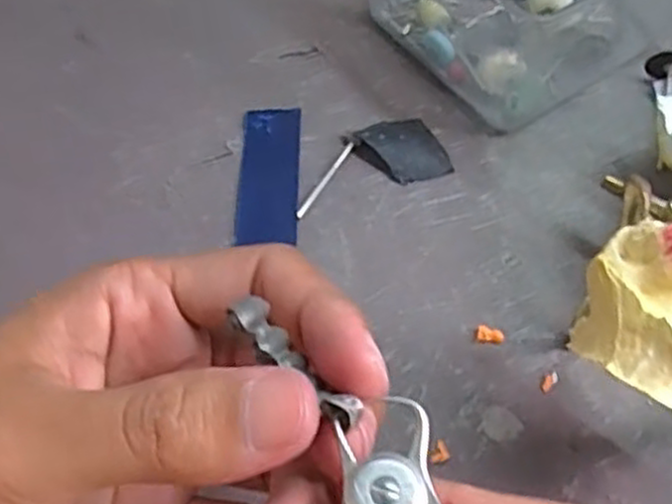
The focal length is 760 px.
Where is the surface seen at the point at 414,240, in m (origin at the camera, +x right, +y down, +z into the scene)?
(0.026, -0.004, 0.255)

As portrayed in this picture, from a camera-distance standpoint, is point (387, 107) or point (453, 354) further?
point (387, 107)

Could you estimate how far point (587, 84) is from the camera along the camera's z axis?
0.28 metres

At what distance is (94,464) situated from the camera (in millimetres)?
135

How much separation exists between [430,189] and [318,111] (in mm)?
53

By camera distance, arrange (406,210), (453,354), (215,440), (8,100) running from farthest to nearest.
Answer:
(8,100) → (406,210) → (453,354) → (215,440)

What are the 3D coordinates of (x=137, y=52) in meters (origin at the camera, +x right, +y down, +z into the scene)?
(-0.078, -0.079, 0.301)

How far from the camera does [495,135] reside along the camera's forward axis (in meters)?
0.28

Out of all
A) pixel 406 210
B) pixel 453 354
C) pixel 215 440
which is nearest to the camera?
pixel 215 440

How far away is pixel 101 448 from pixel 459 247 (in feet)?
0.48

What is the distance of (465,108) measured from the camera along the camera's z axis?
28.3 cm

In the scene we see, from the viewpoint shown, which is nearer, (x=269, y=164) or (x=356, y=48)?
(x=269, y=164)

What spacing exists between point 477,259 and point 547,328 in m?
0.03

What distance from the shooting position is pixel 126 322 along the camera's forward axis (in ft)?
0.56

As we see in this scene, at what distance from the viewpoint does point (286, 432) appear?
134mm

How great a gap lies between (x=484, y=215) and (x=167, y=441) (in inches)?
6.09

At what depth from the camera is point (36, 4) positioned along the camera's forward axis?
12.43 inches

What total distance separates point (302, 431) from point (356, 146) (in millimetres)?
155

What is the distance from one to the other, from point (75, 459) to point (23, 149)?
0.18 meters

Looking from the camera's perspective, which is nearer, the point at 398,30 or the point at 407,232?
the point at 407,232

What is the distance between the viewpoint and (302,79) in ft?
0.96

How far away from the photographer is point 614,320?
166 mm

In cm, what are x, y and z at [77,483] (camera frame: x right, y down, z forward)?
(-4.5, 4.1, 13.6)
